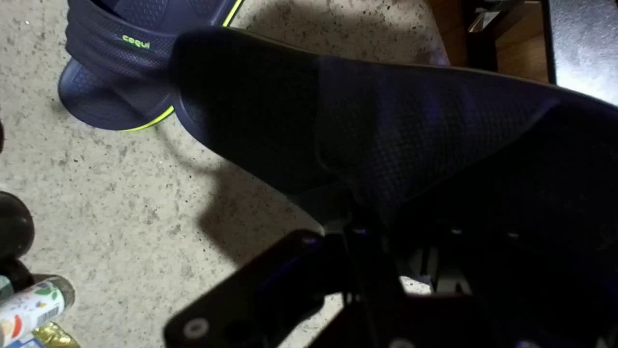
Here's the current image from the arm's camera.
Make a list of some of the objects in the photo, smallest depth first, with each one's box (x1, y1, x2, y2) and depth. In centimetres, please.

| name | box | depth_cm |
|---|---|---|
| dark blue slide sandal | [58, 0, 242, 130] | 30.4 |
| black round object | [0, 191, 34, 260] | 42.0 |

